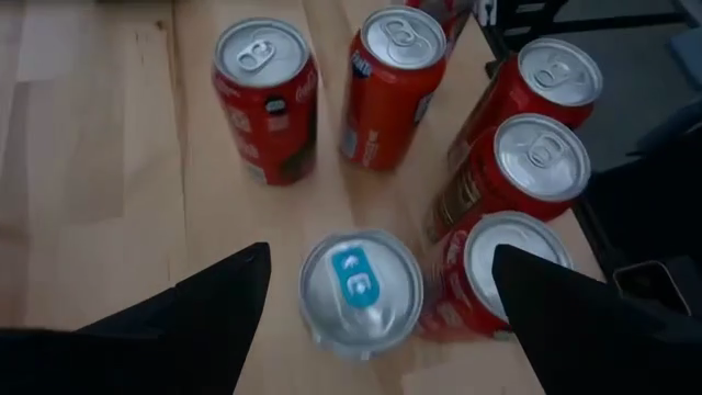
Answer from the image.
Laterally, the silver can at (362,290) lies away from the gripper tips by 7 mm left.
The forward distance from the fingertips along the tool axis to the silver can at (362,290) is 28 mm.
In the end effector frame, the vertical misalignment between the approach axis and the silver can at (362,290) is 29 mm down.
